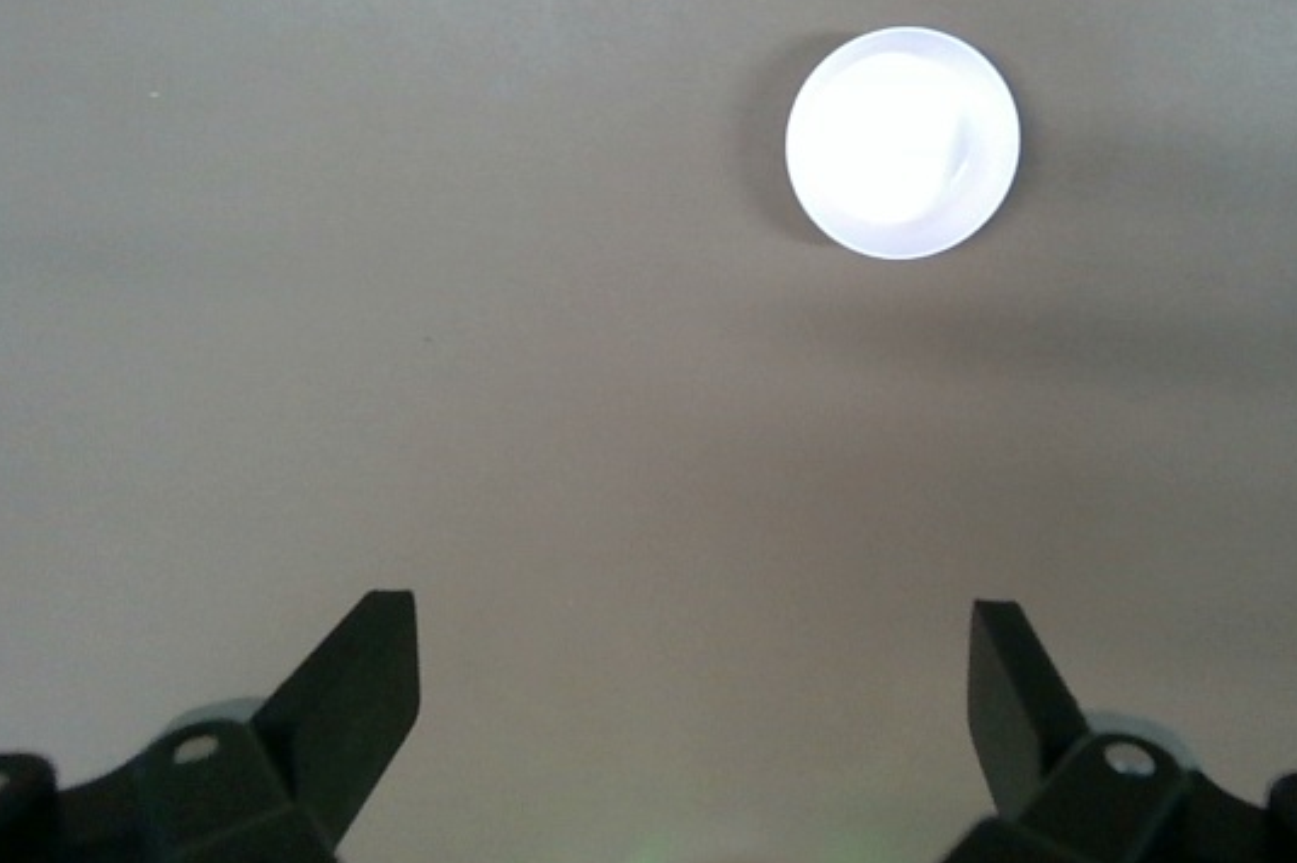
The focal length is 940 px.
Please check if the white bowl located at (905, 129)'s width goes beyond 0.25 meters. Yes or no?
no
